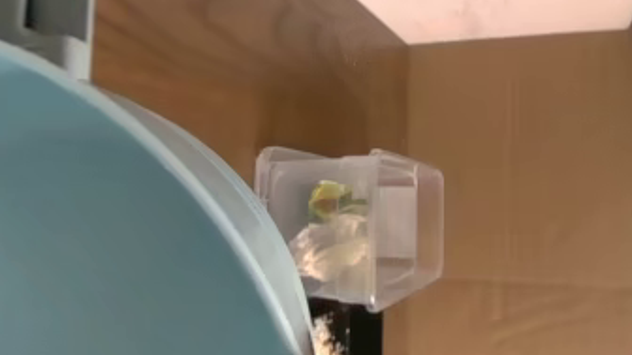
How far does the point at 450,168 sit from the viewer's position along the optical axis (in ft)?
3.446

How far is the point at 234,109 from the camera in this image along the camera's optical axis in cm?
48.5

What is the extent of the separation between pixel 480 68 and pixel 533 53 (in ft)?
0.286

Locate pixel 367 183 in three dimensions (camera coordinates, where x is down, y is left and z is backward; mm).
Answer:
(5, -42, -496)

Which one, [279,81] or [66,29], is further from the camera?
[279,81]

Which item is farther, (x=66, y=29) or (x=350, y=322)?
(x=350, y=322)

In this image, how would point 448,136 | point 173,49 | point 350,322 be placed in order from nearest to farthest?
point 173,49, point 350,322, point 448,136

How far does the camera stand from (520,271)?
39.57 inches

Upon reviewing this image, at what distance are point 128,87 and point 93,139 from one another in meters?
0.267

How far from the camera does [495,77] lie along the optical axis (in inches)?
40.50

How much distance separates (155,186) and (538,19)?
91.3cm

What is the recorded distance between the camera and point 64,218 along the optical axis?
0.118m

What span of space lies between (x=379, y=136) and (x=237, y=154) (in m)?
0.440

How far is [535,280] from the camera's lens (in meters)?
0.997

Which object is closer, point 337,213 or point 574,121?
point 337,213

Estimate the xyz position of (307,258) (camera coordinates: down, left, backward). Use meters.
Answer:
(0.075, 0.008, -0.567)

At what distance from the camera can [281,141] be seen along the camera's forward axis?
572 mm

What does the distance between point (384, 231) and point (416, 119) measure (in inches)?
13.80

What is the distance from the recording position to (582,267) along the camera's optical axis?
973 millimetres

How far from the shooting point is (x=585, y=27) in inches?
37.68

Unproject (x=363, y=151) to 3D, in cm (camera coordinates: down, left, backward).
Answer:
(-3.5, -6.4, -82.7)

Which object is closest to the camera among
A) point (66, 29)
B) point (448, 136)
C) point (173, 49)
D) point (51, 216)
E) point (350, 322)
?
point (51, 216)

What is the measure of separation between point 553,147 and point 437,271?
1.240 ft
